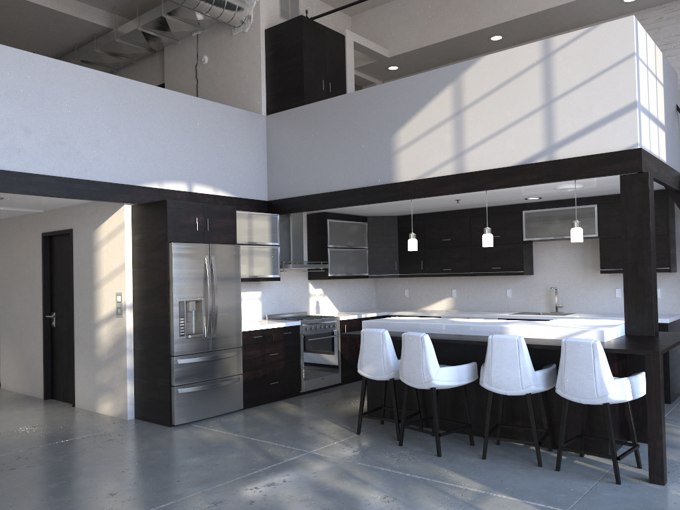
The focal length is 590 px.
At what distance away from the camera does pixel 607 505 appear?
3.52m

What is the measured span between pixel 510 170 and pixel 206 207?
9.90ft

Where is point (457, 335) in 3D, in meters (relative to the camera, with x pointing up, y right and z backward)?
(-0.62, 1.03, -5.16)

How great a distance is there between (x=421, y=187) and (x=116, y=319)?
3.44m

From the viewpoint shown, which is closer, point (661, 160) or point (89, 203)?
point (661, 160)

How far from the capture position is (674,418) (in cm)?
555

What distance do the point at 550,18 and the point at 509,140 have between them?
2.95m

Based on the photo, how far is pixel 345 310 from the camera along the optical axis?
8.75m

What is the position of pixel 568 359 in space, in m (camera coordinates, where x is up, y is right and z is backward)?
(-0.66, 1.58, -4.08)

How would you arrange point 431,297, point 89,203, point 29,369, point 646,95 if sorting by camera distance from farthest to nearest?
point 431,297
point 29,369
point 89,203
point 646,95

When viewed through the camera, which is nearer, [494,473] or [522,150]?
[494,473]

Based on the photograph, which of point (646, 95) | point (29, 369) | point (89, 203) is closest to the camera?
point (646, 95)

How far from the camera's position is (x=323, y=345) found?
7.31m

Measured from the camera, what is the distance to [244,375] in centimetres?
631

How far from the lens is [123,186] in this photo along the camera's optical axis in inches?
235

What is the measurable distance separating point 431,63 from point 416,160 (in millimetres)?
3469

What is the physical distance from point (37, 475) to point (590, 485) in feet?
12.7

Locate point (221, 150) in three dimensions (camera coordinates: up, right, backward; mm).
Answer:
(1351, -1408, -6995)

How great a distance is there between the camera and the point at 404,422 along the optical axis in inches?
190

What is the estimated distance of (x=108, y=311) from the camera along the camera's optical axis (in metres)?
6.20

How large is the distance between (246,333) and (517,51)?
12.8ft

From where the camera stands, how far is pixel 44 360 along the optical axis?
7104 mm

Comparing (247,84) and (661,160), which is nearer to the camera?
(661,160)
